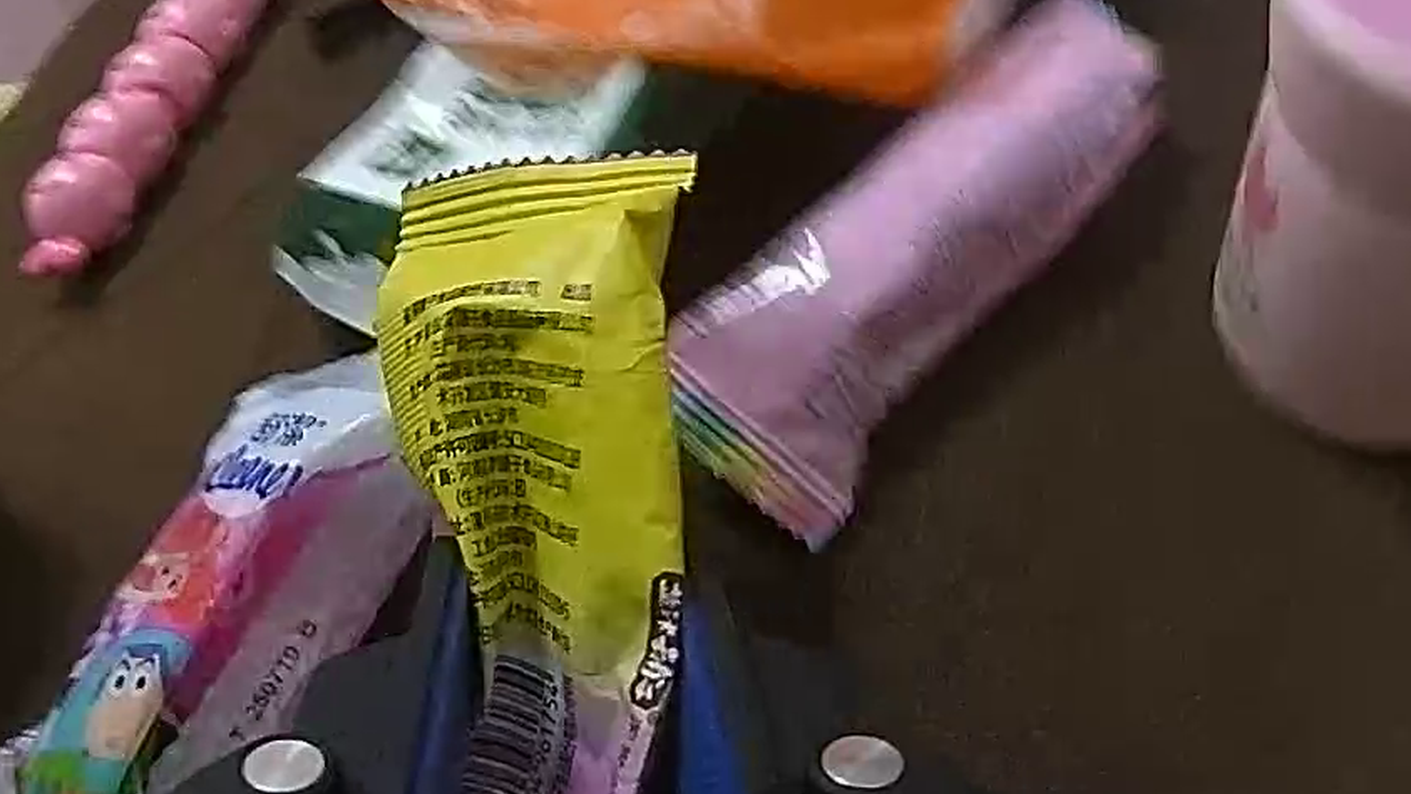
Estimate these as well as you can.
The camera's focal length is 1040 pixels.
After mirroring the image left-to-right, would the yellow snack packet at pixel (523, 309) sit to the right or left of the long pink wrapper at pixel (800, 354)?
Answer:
right
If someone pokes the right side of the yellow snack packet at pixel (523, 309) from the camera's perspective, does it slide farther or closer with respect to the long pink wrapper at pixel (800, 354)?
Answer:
farther
